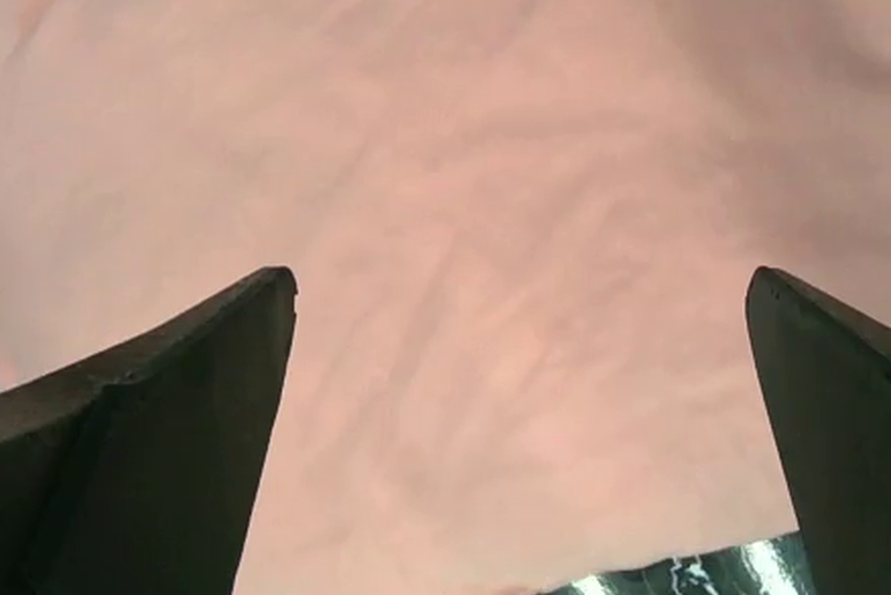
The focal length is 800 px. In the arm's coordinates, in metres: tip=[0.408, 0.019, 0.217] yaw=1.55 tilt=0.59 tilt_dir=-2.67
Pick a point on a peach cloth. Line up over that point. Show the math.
Peach cloth: at (490, 35)
Going straight down, the gripper lands at: (671, 59)
Gap right in the image ≈ -0.080 m
Gap up in the image ≈ 0.007 m
Image right, in the arm's axes = (cos(yaw), sin(yaw)) = (cos(1.55), sin(1.55)) = (0.021, 1.000)
Image up, in the arm's axes = (-sin(yaw), cos(yaw)) = (-1.000, 0.021)
Move = gap right × image right + gap up × image up = -0.080 × (0.021, 1.000) + 0.007 × (-1.000, 0.021) = (-0.009, -0.080) m
Target = tip + move = (0.408, 0.019) + (-0.009, -0.080) = (0.399, -0.061) m
Length of the move = √((-0.009)² + (-0.080)²) = 0.081 m
Lined up already (within 0.02 m)? 0.081 ≥ 0.02, so no
